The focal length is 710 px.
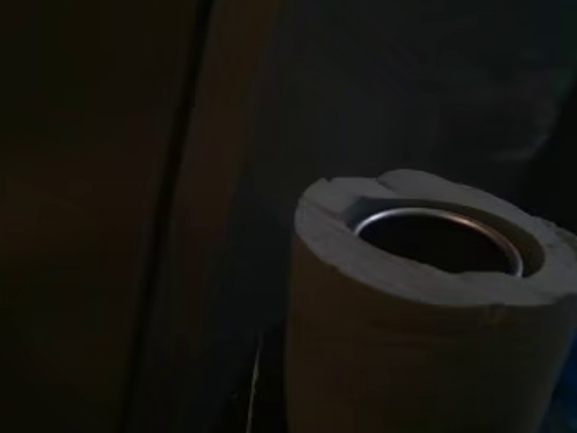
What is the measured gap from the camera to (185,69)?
15.42 inches

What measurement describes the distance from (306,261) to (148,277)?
16.33 inches

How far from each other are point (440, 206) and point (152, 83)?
1.168 feet

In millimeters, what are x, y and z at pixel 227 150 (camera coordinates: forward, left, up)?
(390, 33, 36)

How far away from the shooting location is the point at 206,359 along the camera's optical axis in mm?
468

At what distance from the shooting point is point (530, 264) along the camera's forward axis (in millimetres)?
69

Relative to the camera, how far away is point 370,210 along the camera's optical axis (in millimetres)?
76

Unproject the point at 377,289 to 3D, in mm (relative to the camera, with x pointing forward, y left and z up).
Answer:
(58, -7, -6)

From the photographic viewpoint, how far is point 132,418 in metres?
0.528

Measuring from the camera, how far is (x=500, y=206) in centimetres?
8.0

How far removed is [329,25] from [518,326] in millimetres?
339

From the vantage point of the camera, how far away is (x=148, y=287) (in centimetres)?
47.0

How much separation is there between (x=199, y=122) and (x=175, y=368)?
17.1 centimetres

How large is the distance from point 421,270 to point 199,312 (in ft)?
1.273

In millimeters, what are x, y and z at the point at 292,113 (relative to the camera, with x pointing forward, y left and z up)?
(394, -3, 57)

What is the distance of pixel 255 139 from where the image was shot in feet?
1.253

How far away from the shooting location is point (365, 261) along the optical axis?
6.1cm
